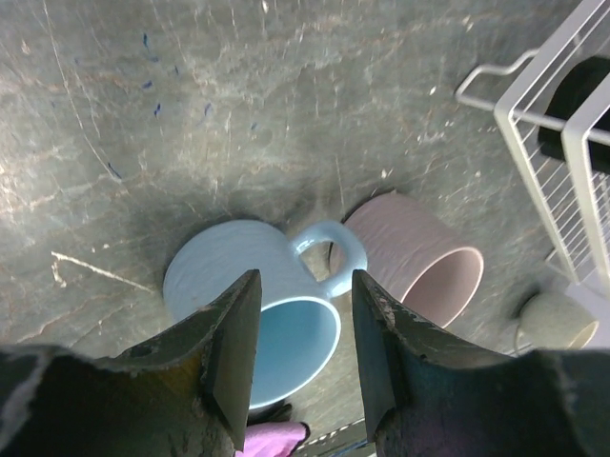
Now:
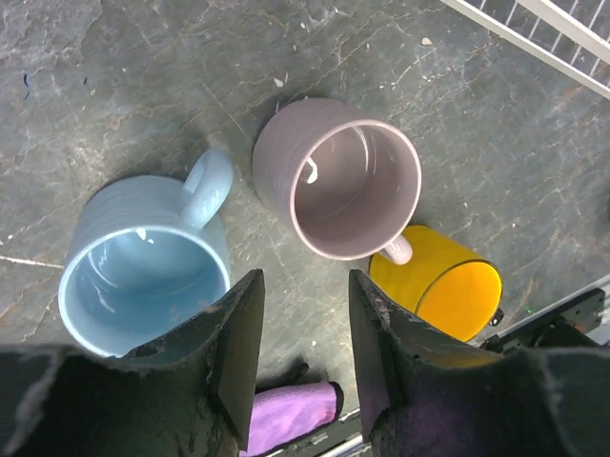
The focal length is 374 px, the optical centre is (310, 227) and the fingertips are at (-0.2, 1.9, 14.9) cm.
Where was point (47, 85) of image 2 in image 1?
[222, 119]
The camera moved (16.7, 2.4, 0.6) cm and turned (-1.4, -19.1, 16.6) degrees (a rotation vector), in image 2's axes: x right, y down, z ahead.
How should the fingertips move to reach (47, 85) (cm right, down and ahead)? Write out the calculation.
In image 1: (222, 119)
Lens distortion: small
With the camera's turn undone = (222, 119) rotated by (1.4, 19.1, -16.6) degrees = (319, 124)
Shift in x = 319 - 47 = 272 px
Pixels from centre = 319 - 310 = 9 px
Depth = (focal length * move right - pixels from centre * move ahead) / shift = (374 * 16.7 - 9 * 0.6) / 272 = (6245.8 - 5.4) / 272 = 6240.4 / 272 = 22.9 cm
Right of the camera: about -16.4 cm
Down from the camera: about -8.9 cm
Offset = (right, down, depth) - fingertips = (-16.4, -8.9, 22.9) - (-0.2, 1.9, 14.9) = (-16.2, -10.8, 8.0) cm
Between the fingers? no
